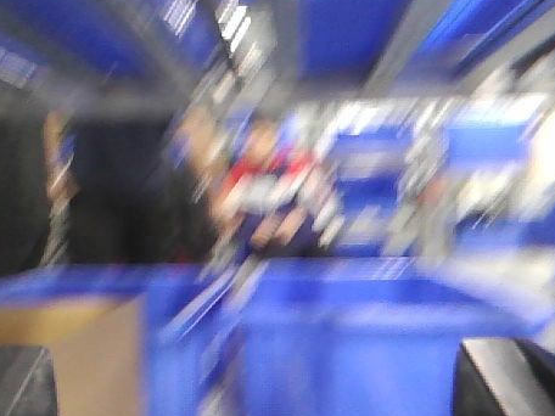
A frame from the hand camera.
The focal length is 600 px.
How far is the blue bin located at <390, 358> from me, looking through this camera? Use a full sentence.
The depth of the blue bin located at <390, 358> is 68.6 cm.
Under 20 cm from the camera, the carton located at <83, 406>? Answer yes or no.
No
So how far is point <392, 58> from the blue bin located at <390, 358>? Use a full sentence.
The estimated distance from the blue bin located at <390, 358> to point <392, 58> is 42.0 cm.
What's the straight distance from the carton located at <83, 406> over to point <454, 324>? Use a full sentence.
In the real scene, the carton located at <83, 406> and point <454, 324> are separated by 40.3 cm, point to point.
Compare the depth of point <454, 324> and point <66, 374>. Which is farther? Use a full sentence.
For point <454, 324> versus point <66, 374>, the deeper object is point <454, 324>.
